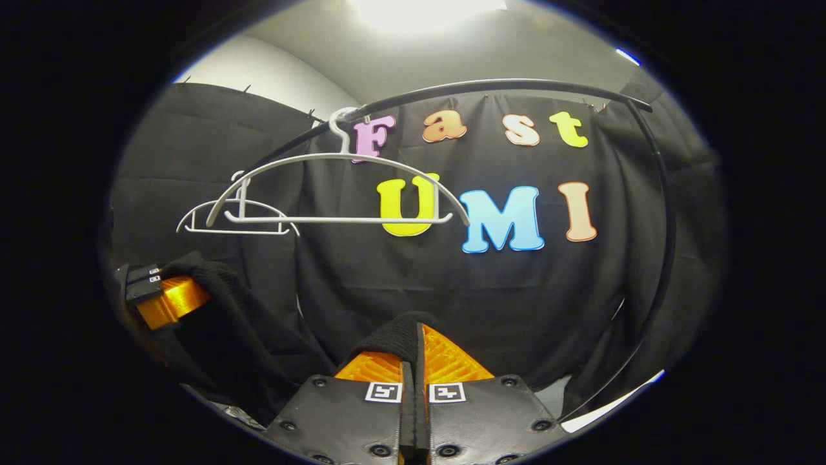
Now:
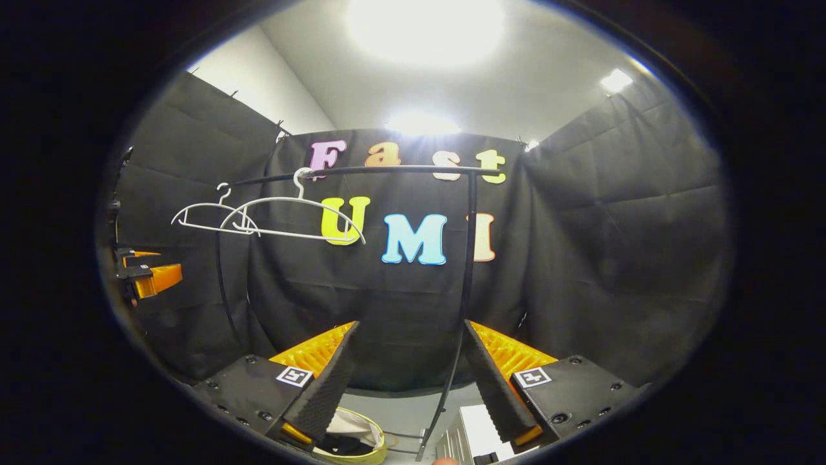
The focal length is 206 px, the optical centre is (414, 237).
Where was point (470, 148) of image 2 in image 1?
[539, 111]
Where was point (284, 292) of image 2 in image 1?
[342, 300]
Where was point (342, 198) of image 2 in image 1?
[402, 179]
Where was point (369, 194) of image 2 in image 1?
[436, 169]
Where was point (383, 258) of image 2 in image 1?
[464, 248]
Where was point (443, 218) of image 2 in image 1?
[533, 190]
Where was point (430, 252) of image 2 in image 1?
[524, 234]
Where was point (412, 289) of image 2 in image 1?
[502, 283]
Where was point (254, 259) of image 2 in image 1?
[302, 265]
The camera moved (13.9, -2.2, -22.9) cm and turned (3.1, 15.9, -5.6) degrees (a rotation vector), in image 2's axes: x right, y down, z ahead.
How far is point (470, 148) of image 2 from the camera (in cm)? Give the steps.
Match in image 1: (539, 111)
Lens distortion: too large to triangulate
Depth ≈ 118.6 cm
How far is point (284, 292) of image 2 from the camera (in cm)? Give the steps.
Match in image 1: (342, 300)
Lens distortion: too large to triangulate
Depth ≈ 100.2 cm
